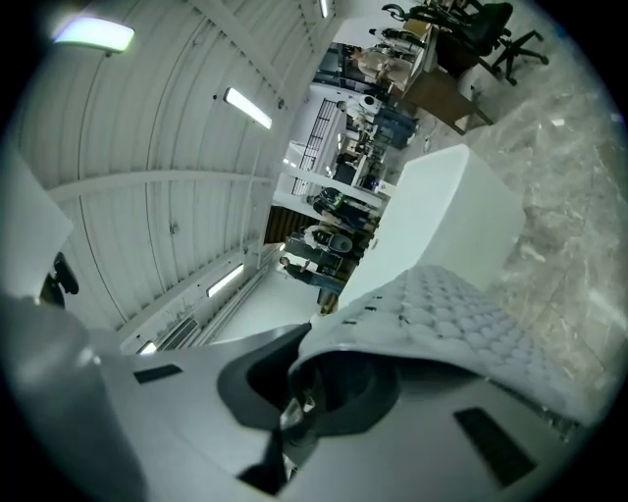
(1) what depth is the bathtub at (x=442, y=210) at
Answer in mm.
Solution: Its depth is about 479 mm.
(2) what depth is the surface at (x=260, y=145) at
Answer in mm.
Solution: Its depth is about 2474 mm.
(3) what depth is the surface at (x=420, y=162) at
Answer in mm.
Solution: Its depth is about 750 mm.
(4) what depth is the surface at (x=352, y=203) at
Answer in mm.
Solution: Its depth is about 2694 mm.
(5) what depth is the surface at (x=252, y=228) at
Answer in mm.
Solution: Its depth is about 3651 mm.
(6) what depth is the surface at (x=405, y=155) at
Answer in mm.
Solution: Its depth is about 2383 mm.
